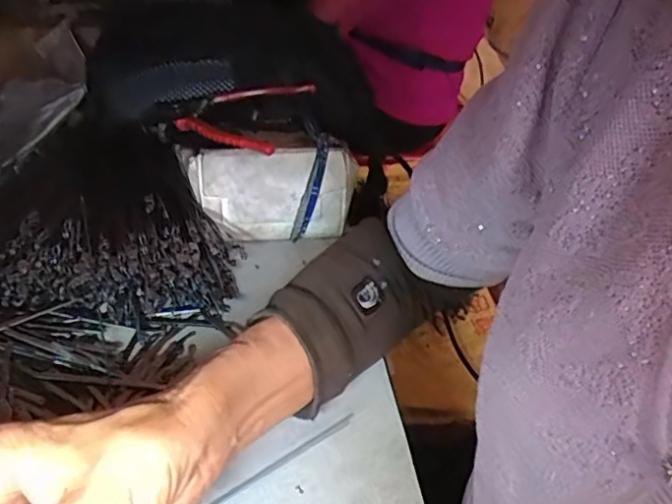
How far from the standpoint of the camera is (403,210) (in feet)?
1.145

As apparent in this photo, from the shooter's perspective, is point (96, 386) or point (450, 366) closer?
point (96, 386)

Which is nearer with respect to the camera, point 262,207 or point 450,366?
point 262,207

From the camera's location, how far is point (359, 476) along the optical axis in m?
0.328

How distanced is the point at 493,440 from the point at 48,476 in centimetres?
17.7

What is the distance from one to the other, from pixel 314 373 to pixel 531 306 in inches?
4.91

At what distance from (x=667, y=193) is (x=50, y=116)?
1.392 feet

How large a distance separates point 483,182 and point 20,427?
221mm

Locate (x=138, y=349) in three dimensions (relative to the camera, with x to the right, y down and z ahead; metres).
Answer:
(-0.131, 0.065, 0.379)

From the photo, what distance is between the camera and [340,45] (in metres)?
0.769

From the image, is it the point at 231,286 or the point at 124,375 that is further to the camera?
the point at 231,286

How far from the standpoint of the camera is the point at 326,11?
74.2cm

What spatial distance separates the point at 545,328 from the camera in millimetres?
221

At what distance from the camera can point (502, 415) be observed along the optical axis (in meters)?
0.240

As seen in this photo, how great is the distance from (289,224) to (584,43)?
0.289m

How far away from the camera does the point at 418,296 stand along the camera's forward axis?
1.183ft

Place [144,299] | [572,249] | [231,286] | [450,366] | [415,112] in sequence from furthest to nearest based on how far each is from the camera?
[415,112], [450,366], [231,286], [144,299], [572,249]

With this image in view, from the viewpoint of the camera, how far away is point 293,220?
47.2 cm

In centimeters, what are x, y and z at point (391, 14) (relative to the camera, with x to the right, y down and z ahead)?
(7.7, -33.3, 82.5)

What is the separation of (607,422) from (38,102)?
0.421 metres

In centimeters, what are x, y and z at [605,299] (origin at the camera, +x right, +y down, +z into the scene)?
(9.0, 1.6, 20.1)

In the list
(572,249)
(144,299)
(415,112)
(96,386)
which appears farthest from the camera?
(415,112)

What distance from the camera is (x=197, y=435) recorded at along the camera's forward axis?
9.18 inches
